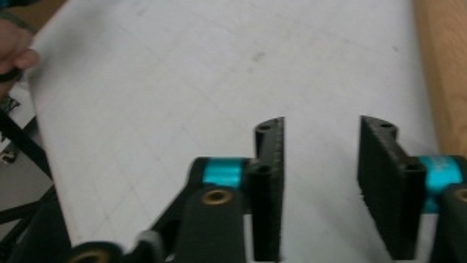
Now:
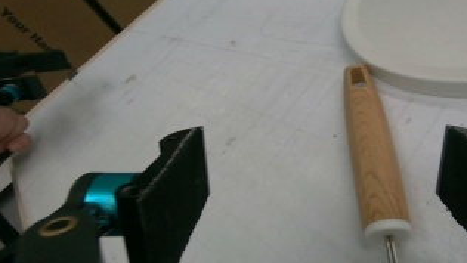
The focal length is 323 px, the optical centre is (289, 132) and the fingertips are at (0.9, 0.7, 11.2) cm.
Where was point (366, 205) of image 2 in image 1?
[454, 140]
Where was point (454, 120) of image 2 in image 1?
out of view
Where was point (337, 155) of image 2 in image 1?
[400, 74]
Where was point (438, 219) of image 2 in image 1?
out of view
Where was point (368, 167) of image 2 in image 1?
[456, 88]
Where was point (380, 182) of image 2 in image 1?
out of view
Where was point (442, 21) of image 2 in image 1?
out of view
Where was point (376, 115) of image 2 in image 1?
[465, 18]
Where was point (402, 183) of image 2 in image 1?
out of view
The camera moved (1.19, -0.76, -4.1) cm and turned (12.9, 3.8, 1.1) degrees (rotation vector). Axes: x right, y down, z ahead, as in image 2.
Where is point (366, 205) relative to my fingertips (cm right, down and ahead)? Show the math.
Same point in image 1: (454, 140)
Lens distortion: small
With the camera's turn undone = (454, 140) rotated by (-12.9, -3.8, -1.1) degrees = (433, 210)
Shift in x = 433 - 366 = 67 px
Pixels from centre = 433 - 289 = 144 px
Depth = (focal length · move right - pixels from centre · move ahead) / shift = (323 · 1.19 - 144 · (-4.1)) / 67 = (384.37 - (-590.4)) / 67 = 974.77 / 67 = 14.5 cm
Right of the camera = (x - centre x) · depth / focal length = (366 - 289) · 14.5 / 323 = 3.5 cm
Down from the camera = (y - centre y) · depth / focal length = (205 - 132) · 14.5 / 323 = 3.3 cm
Offset = (right, down, depth) - fingertips = (3.5, 3.3, 14.5) - (0.9, 0.7, 11.2) = (2.6, 2.6, 3.3) cm
Between the fingers? no
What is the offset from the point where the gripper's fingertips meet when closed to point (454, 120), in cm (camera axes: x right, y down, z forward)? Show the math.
Same point in image 1: out of view, so can't triangulate
Depth ≈ 17.3 cm
Right of the camera = (x - centre x) · depth / focal length = (454 - 289) · 17.3 / 323 = 8.8 cm
Down from the camera = (y - centre y) · depth / focal length = (120 - 132) · 17.3 / 323 = -0.6 cm
Offset = (right, down, depth) - fingertips = (8.8, -0.6, 17.3) - (0.9, 0.7, 11.2) = (7.9, -1.3, 6.1) cm
Between the fingers? no
